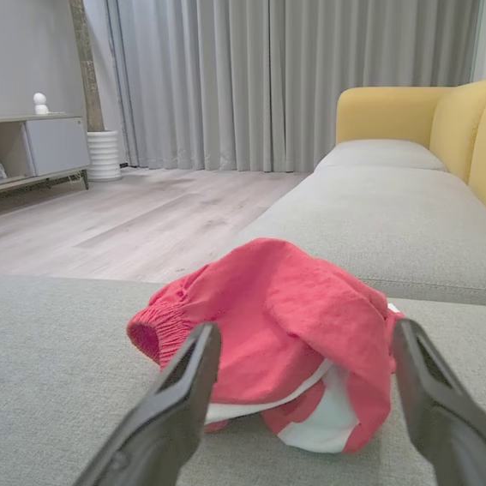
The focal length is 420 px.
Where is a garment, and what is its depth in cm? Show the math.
Location: (273, 319)
Edge pixels: (249, 414), (284, 241)
Apparent size = sqrt((284 - 249)**2 + (414 - 241)**2) = 177 px
True size ~ 10.0 cm
Depth = focal length * true size / apparent size = 420 * 10.0 / 177 = 23.7 cm
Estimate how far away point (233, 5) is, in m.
3.27
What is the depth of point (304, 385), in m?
0.22
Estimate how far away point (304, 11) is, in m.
3.21
